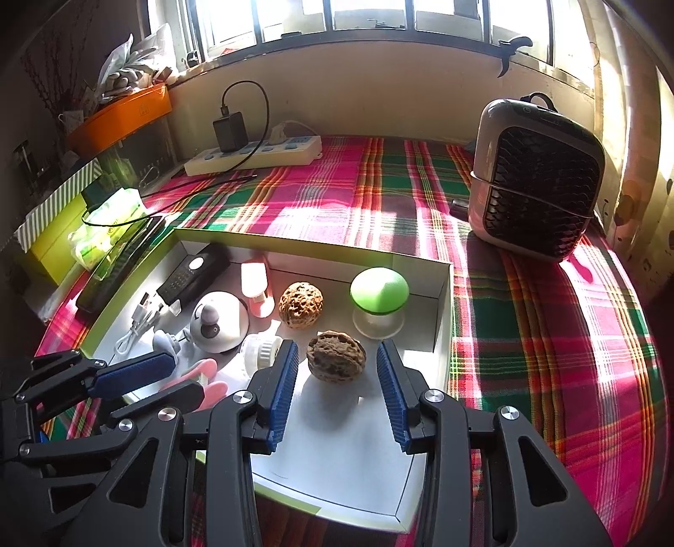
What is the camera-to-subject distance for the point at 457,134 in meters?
0.38

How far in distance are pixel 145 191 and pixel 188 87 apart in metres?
0.25

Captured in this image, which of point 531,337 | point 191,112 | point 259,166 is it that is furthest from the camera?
point 191,112

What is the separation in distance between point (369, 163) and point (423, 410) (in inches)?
13.59

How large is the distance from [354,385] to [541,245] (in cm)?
19.3

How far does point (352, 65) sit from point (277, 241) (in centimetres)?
38.6

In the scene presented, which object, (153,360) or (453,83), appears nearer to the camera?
(153,360)

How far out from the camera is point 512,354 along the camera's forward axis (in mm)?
138

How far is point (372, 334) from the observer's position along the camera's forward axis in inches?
6.20

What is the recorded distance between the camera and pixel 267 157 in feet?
1.16

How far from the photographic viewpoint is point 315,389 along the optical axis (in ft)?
0.46

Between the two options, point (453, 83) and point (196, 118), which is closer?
point (453, 83)

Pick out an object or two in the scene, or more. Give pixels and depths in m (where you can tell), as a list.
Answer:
- dark walnut [335, 356]
- heater [535, 177]: 0.139 m

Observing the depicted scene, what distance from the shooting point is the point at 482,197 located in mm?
180

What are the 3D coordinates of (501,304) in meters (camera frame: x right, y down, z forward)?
(0.125, 0.016, 0.166)

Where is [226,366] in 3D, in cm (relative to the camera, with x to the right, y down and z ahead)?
(-7.1, 5.5, 15.2)

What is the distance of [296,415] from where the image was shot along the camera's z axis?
0.13 meters

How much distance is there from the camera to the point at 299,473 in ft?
0.35
